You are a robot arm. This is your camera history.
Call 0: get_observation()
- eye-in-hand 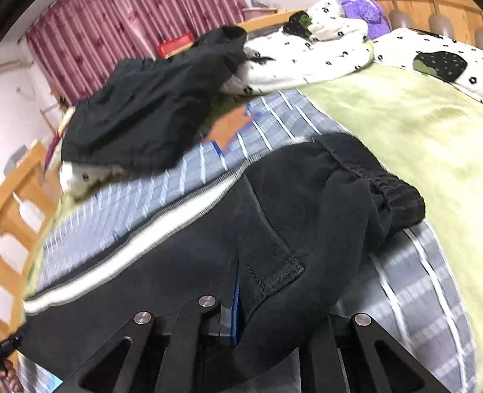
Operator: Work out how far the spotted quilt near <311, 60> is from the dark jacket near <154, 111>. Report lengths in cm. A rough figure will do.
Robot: 49
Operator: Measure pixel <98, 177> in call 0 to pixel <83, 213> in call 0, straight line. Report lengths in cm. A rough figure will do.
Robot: 13
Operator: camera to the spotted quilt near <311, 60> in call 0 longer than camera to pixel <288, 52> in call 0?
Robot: No.
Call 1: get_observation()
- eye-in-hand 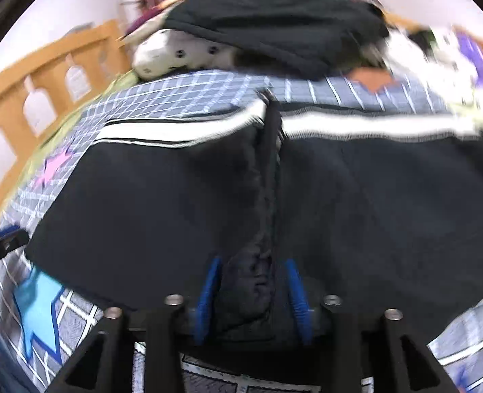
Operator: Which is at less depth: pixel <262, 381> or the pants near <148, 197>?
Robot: pixel <262, 381>
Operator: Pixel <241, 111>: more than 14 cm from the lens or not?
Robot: Yes.
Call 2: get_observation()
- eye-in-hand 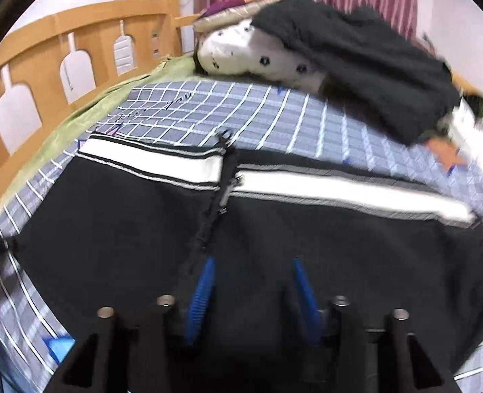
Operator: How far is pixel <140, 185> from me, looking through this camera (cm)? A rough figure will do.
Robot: 21
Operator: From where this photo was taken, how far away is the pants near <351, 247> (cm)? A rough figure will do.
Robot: 16
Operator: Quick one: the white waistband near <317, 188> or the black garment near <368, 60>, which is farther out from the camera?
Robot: black garment
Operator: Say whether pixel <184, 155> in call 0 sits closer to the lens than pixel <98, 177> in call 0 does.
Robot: Yes.
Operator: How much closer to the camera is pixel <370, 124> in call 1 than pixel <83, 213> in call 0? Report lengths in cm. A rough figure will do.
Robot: 29
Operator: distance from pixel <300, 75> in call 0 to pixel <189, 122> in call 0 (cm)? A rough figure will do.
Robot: 34
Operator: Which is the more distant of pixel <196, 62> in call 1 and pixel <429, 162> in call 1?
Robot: pixel <196, 62> in call 1
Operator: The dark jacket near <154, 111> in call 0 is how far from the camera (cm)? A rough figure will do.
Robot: 41
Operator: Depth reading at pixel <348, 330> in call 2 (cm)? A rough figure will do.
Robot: 6
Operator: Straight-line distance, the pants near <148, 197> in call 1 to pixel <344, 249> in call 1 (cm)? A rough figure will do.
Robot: 17
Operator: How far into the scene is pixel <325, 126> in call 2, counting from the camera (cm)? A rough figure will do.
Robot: 35
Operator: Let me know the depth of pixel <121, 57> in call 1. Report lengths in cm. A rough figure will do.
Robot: 83
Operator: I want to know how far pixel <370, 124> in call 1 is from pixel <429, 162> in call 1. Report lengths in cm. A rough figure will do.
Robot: 9
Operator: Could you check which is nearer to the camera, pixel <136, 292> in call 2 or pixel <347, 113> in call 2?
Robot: pixel <136, 292> in call 2
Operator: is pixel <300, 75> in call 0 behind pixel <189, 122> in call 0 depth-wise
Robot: Yes.
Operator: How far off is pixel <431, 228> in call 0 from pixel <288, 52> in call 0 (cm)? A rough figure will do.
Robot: 77
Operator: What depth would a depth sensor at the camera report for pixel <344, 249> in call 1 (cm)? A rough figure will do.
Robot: 12
